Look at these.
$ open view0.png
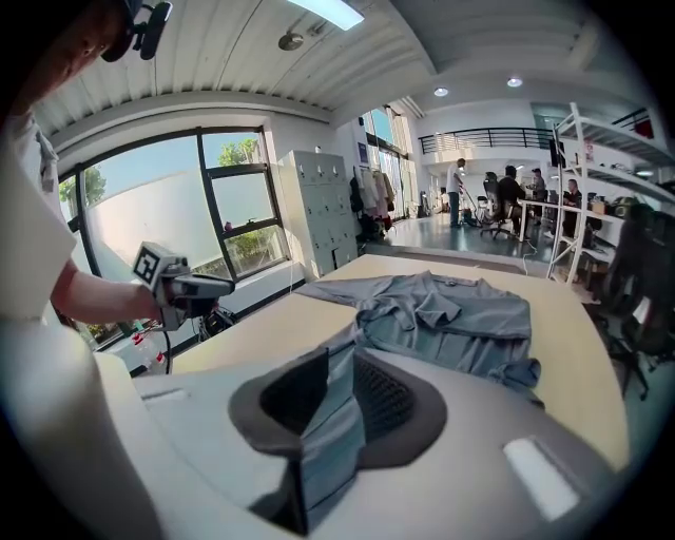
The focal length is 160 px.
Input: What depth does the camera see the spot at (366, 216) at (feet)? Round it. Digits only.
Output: 10
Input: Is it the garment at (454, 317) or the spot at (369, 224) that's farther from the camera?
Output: spot at (369, 224)
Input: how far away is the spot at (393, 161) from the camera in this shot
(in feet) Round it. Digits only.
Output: 15
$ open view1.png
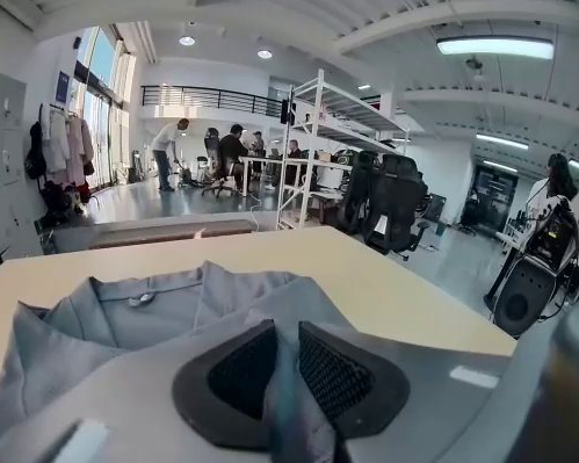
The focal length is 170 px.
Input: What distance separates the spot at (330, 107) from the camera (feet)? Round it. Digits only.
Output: 7
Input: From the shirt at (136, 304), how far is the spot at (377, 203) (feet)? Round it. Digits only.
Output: 6
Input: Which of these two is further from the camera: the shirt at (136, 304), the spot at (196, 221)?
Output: spot at (196, 221)
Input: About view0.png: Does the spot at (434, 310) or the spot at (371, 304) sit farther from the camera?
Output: spot at (371, 304)
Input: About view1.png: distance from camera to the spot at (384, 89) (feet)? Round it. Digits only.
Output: 8
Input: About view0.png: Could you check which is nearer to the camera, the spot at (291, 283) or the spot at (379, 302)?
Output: spot at (379, 302)
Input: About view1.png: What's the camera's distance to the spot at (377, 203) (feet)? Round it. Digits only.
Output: 5
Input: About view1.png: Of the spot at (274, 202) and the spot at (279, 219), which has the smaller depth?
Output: spot at (279, 219)
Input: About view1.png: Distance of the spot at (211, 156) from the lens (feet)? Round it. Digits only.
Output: 9
